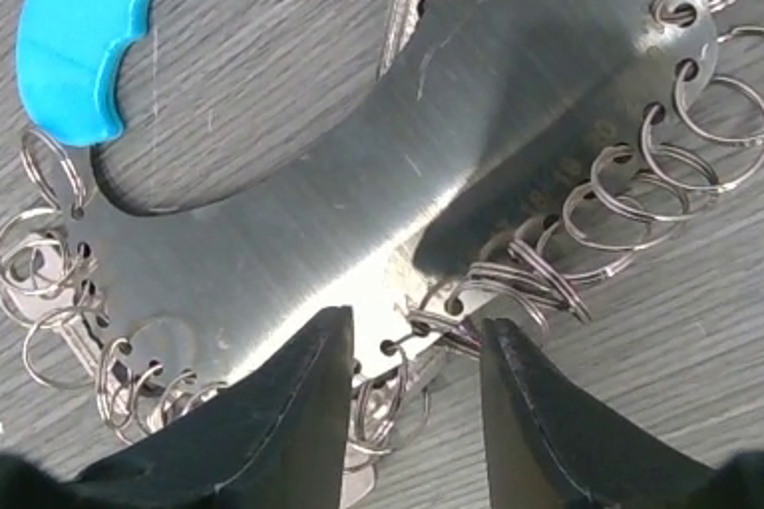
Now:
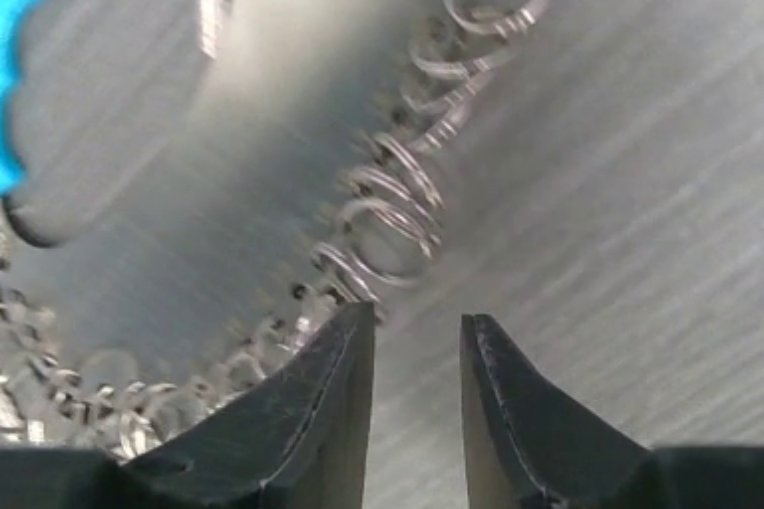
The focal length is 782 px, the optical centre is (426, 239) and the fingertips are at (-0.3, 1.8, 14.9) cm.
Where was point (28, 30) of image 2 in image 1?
out of view
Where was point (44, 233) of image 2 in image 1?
[132, 198]
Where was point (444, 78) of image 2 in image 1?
[614, 211]
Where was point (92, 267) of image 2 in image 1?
[171, 245]
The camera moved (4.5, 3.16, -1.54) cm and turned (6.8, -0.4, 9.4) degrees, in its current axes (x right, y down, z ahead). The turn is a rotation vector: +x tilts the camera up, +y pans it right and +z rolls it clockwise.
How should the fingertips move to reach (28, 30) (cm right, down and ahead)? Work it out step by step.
Same point in image 1: out of view, so can't triangulate
Depth ≈ 18.7 cm
Right of the camera = (x - centre x) × depth / focal length = (28 - 426) × 18.7 / 782 = -9.5 cm
Down from the camera = (y - centre y) × depth / focal length = (30 - 239) × 18.7 / 782 = -5.0 cm
From the fingertips = (right, down, depth) - fingertips = (-9.5, -5.0, 18.7) - (-0.3, 1.8, 14.9) = (-9.2, -6.8, 3.8) cm
Between the fingers? no
